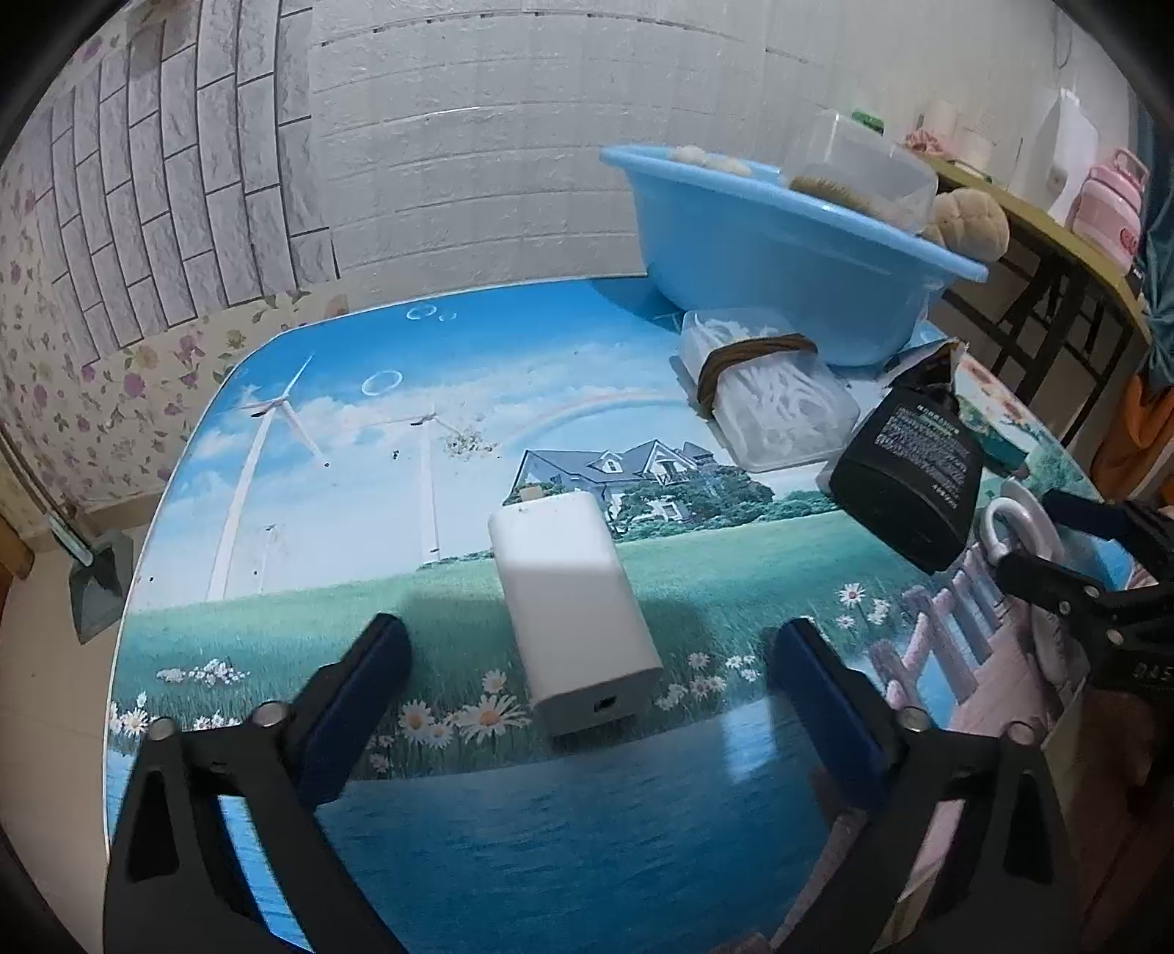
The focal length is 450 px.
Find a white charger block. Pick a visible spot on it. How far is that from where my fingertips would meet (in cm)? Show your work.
Where the fingertips would meet: at (588, 608), depth ≈ 13.1 cm
White charger block: at (588, 654), depth ≈ 8.1 cm
Ahead = object depth - fingertip depth = 8.1 - 13.1 = -5.0 cm
Right of the fingertips ≈ 0.0 cm
Down from the fingertips ≈ -0.4 cm
Straight-line distance = sqrt(ahead^2 + right^2 + down^2) = sqrt((-5.0)^2 + 0.0^2 + (-0.4)^2) = 5.0 cm
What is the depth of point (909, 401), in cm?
16.9
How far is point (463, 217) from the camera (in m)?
0.57
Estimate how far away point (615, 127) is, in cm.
51.3
